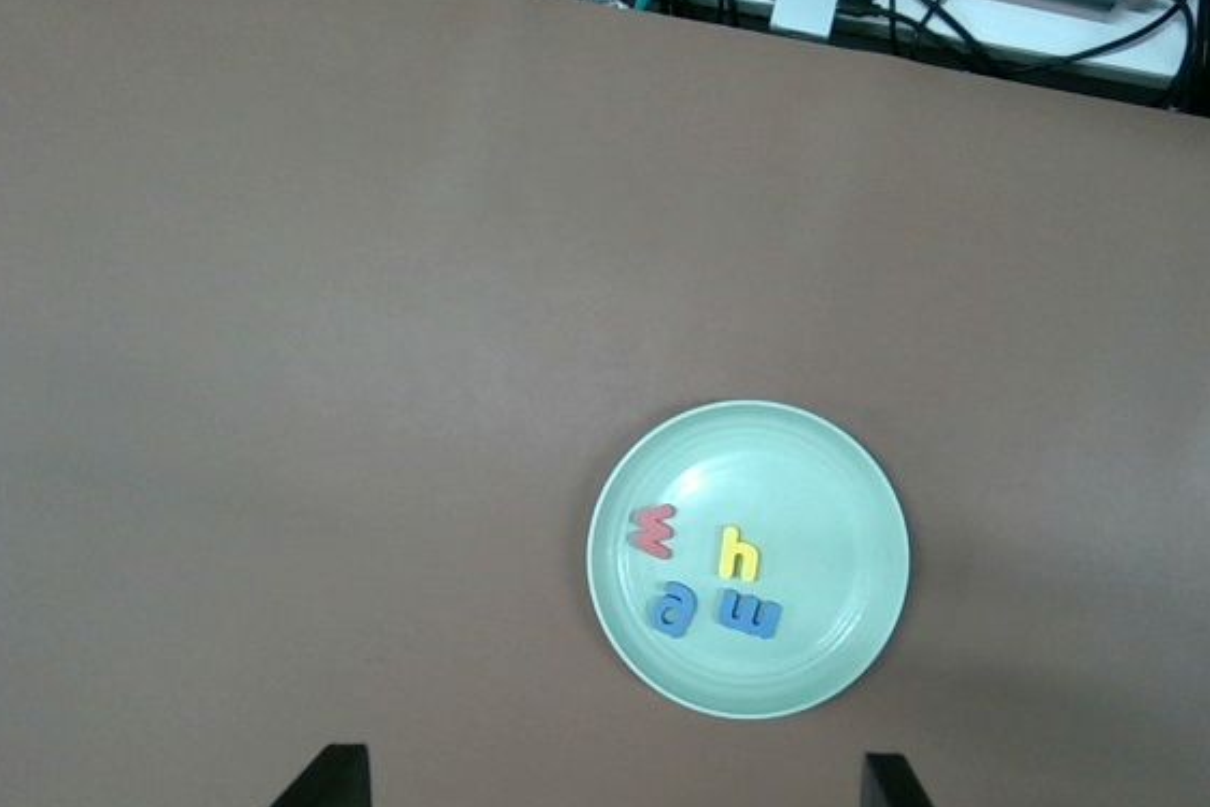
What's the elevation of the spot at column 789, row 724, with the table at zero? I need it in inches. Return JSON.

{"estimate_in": 0.0}

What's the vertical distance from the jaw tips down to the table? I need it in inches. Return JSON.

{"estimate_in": 15.1}

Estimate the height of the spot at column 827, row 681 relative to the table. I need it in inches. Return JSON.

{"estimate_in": 0.8}

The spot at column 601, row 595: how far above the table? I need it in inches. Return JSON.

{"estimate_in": 0.9}

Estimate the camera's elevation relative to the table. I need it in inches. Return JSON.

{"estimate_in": 21.5}

